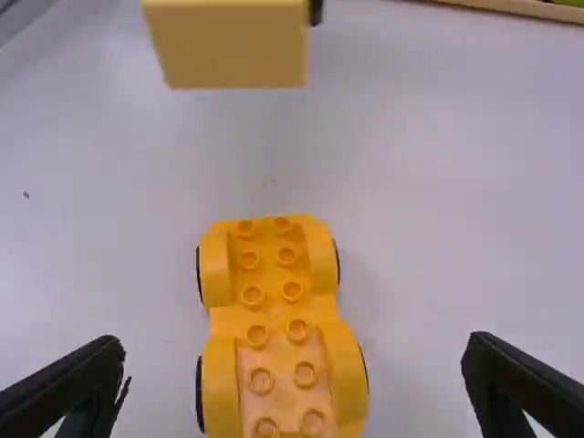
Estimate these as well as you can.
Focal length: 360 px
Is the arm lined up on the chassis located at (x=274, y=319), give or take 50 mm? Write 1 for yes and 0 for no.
1
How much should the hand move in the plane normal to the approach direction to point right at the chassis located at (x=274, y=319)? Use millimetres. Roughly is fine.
Left: 8 mm, down: 23 mm.
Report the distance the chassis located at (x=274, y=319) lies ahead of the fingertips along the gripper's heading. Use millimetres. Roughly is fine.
Roughly 40 mm.
